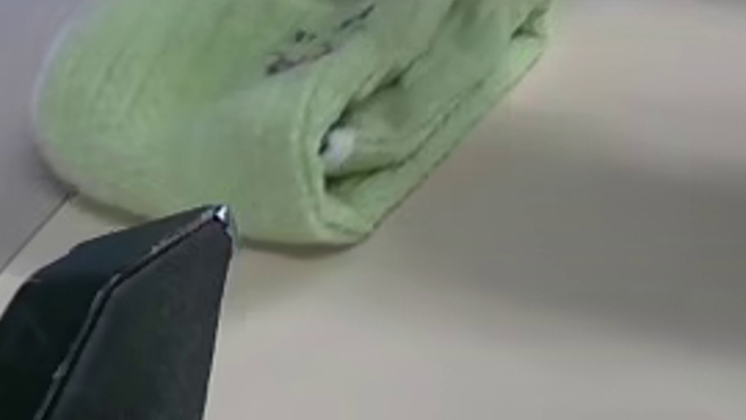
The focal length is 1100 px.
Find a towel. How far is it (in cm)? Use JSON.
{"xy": [274, 78], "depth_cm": 35.6}
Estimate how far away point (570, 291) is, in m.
0.319
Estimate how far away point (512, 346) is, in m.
0.303
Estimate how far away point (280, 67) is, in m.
0.378
